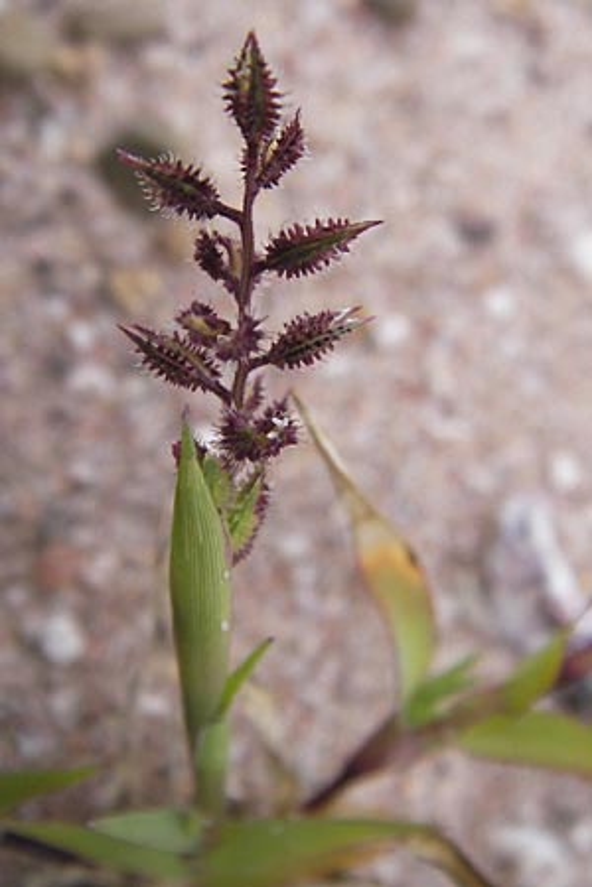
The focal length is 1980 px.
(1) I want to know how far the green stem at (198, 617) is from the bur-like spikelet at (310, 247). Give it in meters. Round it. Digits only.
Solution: 0.02
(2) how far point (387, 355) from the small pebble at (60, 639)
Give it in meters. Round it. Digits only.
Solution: 0.03
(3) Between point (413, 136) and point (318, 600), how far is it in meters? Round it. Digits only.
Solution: 0.04
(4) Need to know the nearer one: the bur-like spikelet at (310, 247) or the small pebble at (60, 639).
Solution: bur-like spikelet
